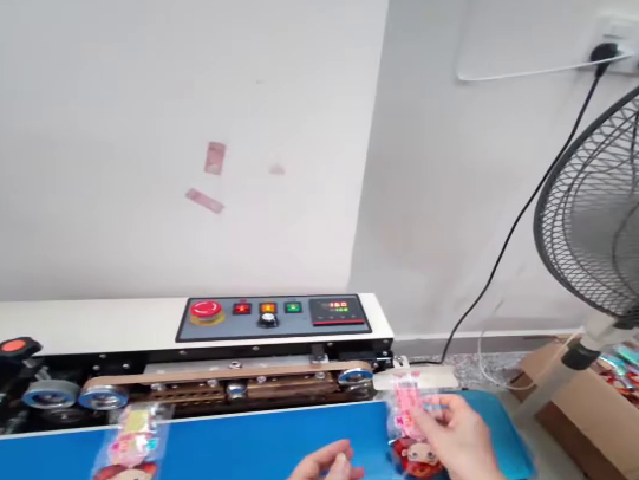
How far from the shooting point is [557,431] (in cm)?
76.6

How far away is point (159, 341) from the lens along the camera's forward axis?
46.0 centimetres

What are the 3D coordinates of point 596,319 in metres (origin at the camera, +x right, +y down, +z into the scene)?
(0.451, 0.169, 0.541)

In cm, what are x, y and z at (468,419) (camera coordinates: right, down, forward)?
(15.9, 25.4, 34.4)

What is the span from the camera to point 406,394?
41.4 centimetres

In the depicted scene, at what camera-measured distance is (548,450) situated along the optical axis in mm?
727

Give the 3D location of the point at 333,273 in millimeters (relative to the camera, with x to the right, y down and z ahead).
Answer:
(26, 77, 622)

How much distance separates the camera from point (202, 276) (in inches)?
23.72

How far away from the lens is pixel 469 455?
0.299m

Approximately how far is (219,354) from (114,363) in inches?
4.98

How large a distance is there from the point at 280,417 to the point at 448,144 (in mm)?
662

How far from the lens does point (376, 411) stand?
43.6 centimetres

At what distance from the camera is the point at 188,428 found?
0.412 meters

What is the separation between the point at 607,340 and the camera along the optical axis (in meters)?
0.550
